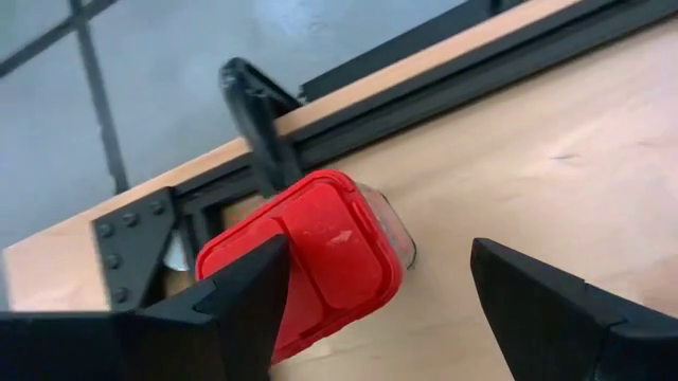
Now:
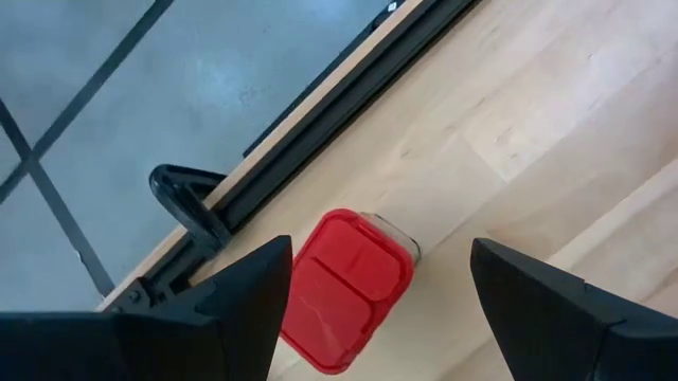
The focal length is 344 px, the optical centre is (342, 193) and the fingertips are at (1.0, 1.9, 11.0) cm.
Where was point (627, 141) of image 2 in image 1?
out of view
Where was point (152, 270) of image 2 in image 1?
[187, 183]
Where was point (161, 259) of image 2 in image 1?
[203, 174]
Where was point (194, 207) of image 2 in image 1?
[264, 124]
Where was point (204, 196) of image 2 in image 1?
[276, 116]
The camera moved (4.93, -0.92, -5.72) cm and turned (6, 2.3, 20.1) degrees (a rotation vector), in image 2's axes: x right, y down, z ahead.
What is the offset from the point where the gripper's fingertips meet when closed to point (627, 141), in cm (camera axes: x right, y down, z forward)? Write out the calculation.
Same point in image 1: out of view, so can't triangulate
Depth ≈ 19.3 cm
Right of the camera ≈ 16.2 cm
Down from the camera ≈ -3.0 cm
Offset = (right, down, depth) - fingertips = (16.2, -3.0, 19.3) - (1.0, 1.9, 11.0) = (15.2, -4.9, 8.3) cm
Is that point where the fingertips would close? no
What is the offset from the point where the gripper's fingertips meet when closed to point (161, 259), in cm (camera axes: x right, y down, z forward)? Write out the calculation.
Same point in image 1: (203, 174)
Lens distortion: small
Corrected for the turn = (203, 174) rotated by (-6, -2.3, -20.1) degrees = (194, 262)
Parallax in x = 194 - 161 = 33 px
Pixels from centre = 194 - 342 = -148 px
Depth = (focal length * move right - pixels from centre * move ahead) / parallax = (344 * 4.93 - (-148) * (-5.72)) / 33 = (1695.92 - 846.56) / 33 = 849.36 / 33 = 25.7 cm
Right of the camera = (x - centre x) * depth / focal length = (161 - 342) * 25.7 / 344 = -13.5 cm
Down from the camera = (y - centre y) * depth / focal length = (259 - 193) * 25.7 / 344 = 4.9 cm
Offset = (right, down, depth) - fingertips = (-13.5, 4.9, 25.7) - (1.0, 1.9, 11.0) = (-14.5, 3.0, 14.7) cm
Is that point where the fingertips would close? no
